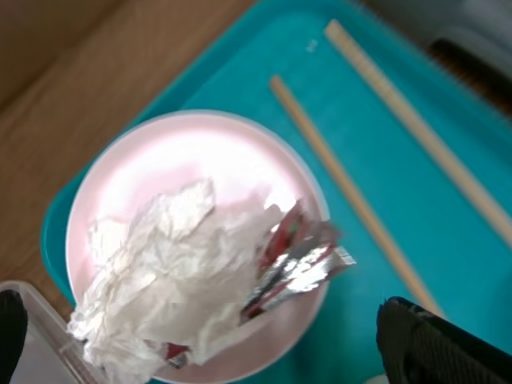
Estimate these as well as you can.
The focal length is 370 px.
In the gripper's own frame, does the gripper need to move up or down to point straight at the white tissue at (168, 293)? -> down
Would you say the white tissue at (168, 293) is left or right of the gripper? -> left
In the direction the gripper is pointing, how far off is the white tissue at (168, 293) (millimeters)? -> 117
